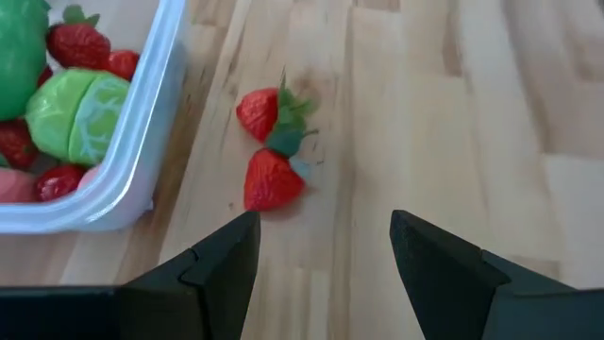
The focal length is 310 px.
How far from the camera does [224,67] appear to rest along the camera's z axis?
8.48 inches

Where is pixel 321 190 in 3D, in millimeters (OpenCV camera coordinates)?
(10, 10, 180)

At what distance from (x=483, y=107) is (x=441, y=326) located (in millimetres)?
190

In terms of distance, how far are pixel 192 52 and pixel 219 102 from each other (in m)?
0.050

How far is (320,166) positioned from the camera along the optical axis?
18.7 centimetres

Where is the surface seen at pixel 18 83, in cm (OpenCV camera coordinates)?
(-13.7, -4.3, 14.5)

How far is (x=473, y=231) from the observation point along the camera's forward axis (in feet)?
0.569

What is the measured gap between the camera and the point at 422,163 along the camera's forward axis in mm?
194

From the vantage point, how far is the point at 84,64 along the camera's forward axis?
6.91 inches

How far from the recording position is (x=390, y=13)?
26.1cm

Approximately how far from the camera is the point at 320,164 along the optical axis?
188 mm

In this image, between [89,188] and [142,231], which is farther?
[142,231]

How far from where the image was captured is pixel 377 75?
0.226m

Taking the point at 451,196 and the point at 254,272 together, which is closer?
the point at 254,272

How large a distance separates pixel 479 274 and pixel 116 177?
108 millimetres

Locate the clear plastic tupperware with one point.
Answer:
(142, 142)

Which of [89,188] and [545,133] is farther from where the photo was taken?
[545,133]

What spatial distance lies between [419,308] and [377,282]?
2.92 inches
